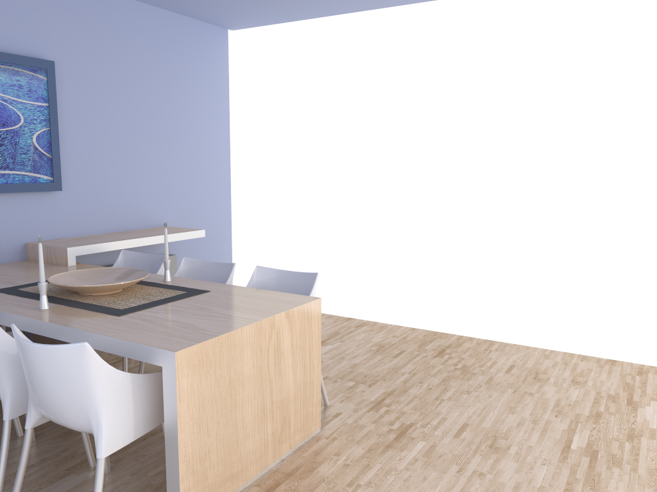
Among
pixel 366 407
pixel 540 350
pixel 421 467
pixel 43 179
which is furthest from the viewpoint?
pixel 540 350

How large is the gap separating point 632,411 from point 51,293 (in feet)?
10.7

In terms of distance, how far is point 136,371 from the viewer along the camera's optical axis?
384 cm

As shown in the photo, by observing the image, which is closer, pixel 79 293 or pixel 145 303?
pixel 145 303

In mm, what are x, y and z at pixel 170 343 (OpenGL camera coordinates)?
(-594, -367, -2145)

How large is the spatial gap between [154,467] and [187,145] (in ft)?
10.7

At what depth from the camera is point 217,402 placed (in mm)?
2260

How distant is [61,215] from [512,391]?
11.0 feet

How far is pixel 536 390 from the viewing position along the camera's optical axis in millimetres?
3552

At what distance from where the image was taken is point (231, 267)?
3493 millimetres

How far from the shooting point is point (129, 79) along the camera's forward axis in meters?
4.60

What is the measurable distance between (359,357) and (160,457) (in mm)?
1768

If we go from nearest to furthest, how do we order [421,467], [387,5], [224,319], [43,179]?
[224,319]
[421,467]
[43,179]
[387,5]

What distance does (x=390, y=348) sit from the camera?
14.3ft

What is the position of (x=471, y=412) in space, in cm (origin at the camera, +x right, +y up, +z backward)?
(81, -95, -322)

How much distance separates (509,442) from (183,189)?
356 centimetres

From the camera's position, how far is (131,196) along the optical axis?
470cm

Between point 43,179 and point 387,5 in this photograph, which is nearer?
point 43,179

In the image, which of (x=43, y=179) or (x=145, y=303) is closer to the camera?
(x=145, y=303)

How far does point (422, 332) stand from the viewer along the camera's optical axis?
4783 mm

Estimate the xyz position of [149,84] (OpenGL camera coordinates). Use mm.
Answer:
(-1505, 1355, -4776)

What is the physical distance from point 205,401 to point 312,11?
376 centimetres

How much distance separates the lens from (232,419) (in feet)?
7.71
